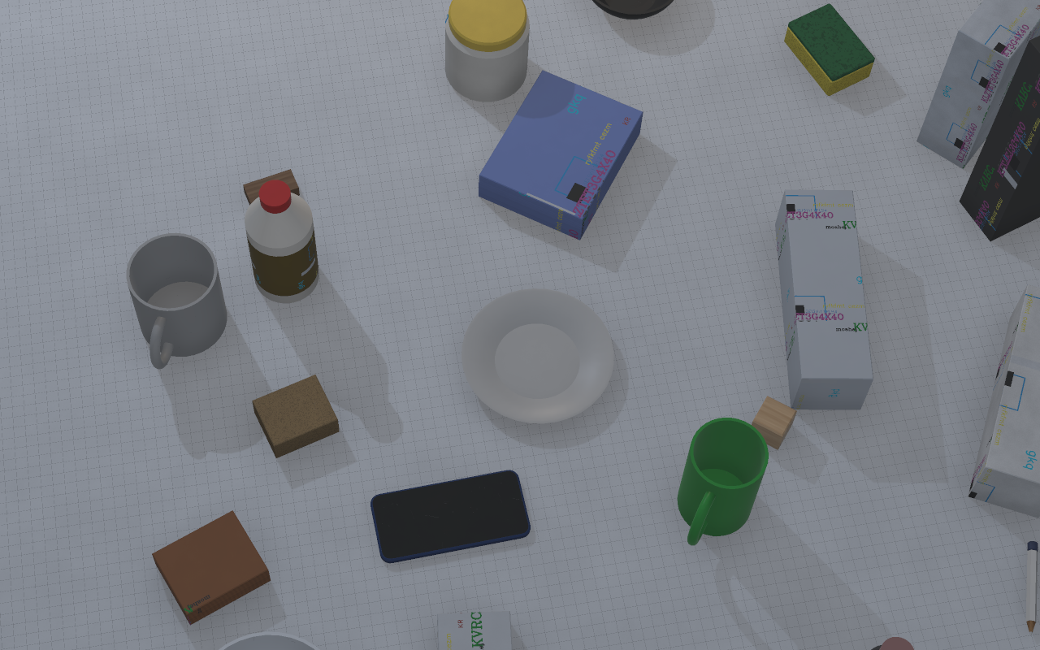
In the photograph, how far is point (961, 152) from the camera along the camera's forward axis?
79.81 inches

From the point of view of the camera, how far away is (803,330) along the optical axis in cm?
186.7

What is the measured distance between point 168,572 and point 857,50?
92.2 cm

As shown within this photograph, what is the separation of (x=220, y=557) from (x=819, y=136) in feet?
2.582

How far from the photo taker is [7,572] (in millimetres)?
1793

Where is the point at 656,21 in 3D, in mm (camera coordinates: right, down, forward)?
(152, -338, 2129)

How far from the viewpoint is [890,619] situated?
1799mm

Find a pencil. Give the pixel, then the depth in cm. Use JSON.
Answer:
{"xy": [1032, 585], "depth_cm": 181.0}

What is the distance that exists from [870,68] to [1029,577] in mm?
593

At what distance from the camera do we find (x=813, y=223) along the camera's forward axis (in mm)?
1927

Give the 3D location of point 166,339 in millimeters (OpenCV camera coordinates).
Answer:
(-347, 14, 1877)

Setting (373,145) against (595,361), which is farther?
(373,145)

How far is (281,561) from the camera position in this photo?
180.7 cm

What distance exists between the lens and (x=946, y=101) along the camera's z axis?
1.982 m

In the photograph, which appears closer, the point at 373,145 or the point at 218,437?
the point at 218,437

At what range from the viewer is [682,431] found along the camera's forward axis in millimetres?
1887

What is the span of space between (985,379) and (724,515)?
333 millimetres

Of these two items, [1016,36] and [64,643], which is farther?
[1016,36]
